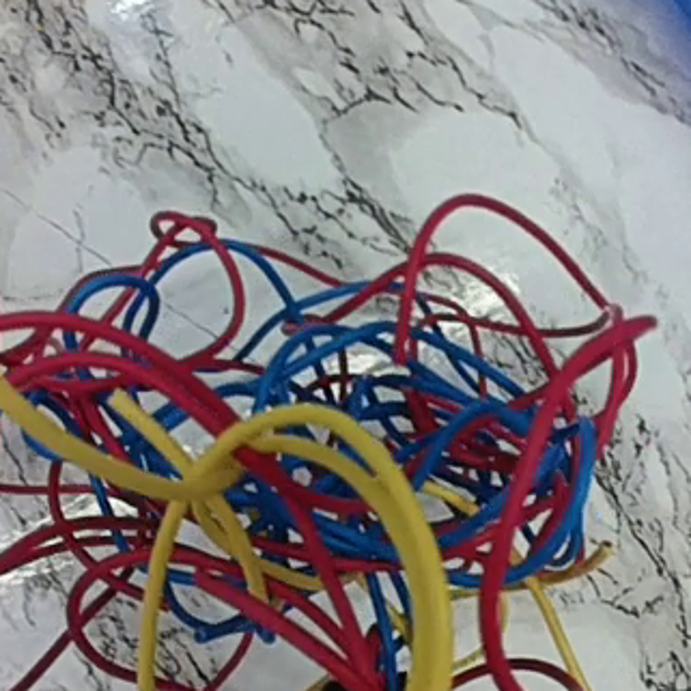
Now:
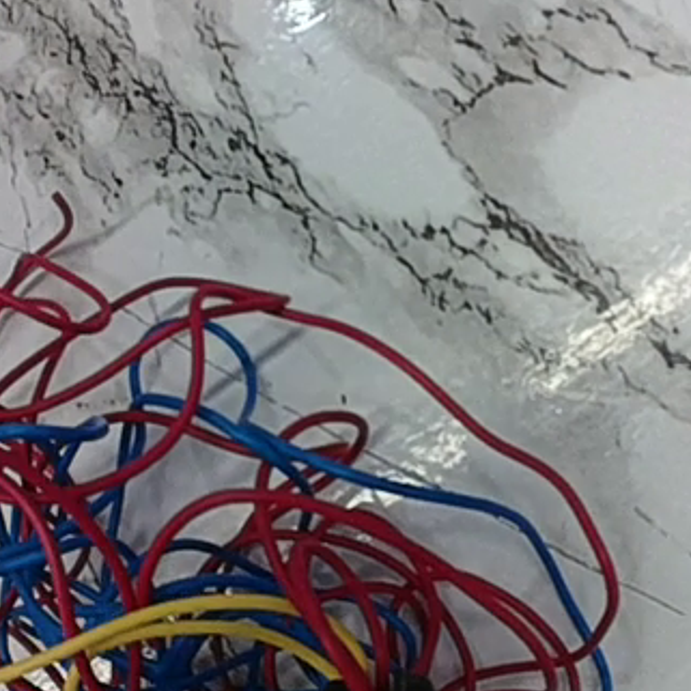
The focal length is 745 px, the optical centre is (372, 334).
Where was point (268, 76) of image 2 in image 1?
[194, 63]
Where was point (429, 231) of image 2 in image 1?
[302, 197]
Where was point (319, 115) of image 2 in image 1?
[230, 100]
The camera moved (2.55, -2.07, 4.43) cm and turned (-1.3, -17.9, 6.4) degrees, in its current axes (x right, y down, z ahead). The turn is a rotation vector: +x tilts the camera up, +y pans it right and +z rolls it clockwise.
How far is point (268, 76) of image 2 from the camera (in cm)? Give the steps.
Match in image 1: (194, 63)
Lens distortion: too large to triangulate
Estimated depth: about 14.9 cm
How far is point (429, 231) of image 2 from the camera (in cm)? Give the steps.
Match in image 1: (302, 197)
Lens distortion: small
Without the rotation = (302, 197) rotated by (1.3, 17.9, -6.4) degrees = (521, 173)
Disparity in x = 521 - 429 = 92 px
Pixels from centre = 521 - 372 = 149 px
Depth = (focal length * move right - pixels from centre * move ahead) / disparity = (745 * 2.55 - 149 * 4.43) / 92 = (1899.75 - 660.07) / 92 = 1239.68 / 92 = 13.5 cm
